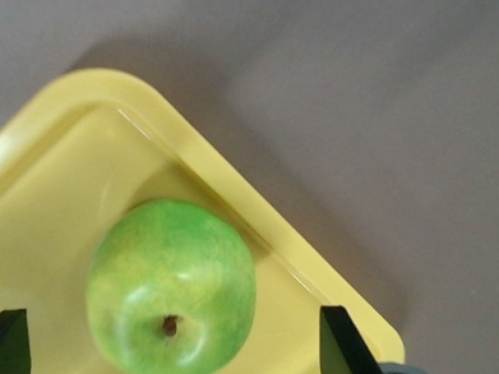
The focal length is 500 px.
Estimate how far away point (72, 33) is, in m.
0.24
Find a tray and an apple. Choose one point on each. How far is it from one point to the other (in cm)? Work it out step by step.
Tray: pixel (7, 238), depth ≈ 26.4 cm
Apple: pixel (171, 276), depth ≈ 20.5 cm
Difference in the image plane ≈ 9.3 cm
Depth difference = 26.4 - 20.5 = 5.9 cm
Distance = √(difference in the image plane² + depth difference²) = √(9.3² + 5.9²) = 11.0 cm
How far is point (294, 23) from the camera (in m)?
0.25
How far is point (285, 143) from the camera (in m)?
0.27
